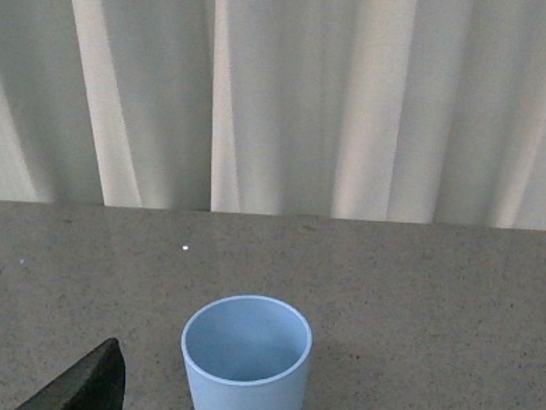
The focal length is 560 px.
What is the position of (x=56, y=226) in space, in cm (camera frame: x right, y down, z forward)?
(-25.0, 2.5, 66.3)

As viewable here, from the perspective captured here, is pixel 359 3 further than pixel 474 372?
Yes

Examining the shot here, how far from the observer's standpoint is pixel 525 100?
1.991 ft

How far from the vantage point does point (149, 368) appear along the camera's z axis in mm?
461

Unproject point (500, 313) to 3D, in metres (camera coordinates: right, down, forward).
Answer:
(0.219, 0.104, 0.524)

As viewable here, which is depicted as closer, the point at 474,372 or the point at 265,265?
the point at 474,372

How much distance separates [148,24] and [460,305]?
42.3 centimetres

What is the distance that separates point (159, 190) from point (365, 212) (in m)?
0.25

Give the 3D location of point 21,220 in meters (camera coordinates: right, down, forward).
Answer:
(-0.295, 0.019, 0.673)

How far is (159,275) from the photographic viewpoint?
0.58 m

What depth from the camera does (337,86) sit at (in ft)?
2.05

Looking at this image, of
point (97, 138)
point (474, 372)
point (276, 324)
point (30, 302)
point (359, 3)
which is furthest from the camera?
point (97, 138)

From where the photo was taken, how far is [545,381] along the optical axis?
0.44 meters

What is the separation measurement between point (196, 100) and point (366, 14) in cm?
21.1

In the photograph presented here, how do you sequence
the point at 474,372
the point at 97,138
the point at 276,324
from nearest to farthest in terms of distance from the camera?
the point at 276,324 → the point at 474,372 → the point at 97,138

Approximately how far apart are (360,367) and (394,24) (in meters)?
0.33

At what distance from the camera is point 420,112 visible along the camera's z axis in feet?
1.99

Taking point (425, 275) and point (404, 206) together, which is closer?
point (425, 275)

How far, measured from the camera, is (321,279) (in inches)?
22.56

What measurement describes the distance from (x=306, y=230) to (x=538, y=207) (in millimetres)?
277

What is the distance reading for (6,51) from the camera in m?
0.61

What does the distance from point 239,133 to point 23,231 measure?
272mm

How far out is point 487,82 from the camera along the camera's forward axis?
60.8 centimetres
